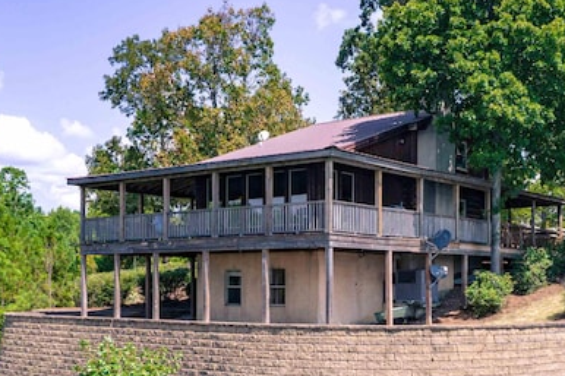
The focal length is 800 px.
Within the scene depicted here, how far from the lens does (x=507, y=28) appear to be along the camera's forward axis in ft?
75.2

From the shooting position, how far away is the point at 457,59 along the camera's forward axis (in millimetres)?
22682

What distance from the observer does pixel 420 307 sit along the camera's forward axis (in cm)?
2292

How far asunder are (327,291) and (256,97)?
61.8 feet

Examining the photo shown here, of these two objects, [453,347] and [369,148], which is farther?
[369,148]

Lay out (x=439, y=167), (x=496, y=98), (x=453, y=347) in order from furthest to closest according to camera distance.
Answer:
(x=439, y=167) > (x=496, y=98) > (x=453, y=347)

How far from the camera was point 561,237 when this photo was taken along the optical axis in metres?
29.3

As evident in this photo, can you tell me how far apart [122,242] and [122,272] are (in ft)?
33.4

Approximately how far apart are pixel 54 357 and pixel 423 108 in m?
13.5

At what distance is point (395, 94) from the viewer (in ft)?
80.6

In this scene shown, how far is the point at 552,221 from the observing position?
4705 centimetres

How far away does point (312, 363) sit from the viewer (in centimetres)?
1851

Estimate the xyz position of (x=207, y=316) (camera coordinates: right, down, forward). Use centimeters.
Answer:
(-200, 344, 2139)

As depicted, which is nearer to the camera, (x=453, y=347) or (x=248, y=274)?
(x=453, y=347)

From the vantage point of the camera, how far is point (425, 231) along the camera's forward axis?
23145 millimetres

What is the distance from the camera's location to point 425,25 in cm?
2382

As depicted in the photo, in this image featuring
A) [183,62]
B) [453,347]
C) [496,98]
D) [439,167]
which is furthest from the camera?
[183,62]

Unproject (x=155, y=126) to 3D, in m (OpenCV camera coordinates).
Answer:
(-6.03, -2.93, 38.55)

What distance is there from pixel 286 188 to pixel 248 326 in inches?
221

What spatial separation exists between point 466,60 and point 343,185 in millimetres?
5062

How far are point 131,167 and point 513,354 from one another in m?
24.4

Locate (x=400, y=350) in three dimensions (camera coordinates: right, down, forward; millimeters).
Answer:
(2726, 3761, 18259)

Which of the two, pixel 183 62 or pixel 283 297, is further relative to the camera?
pixel 183 62
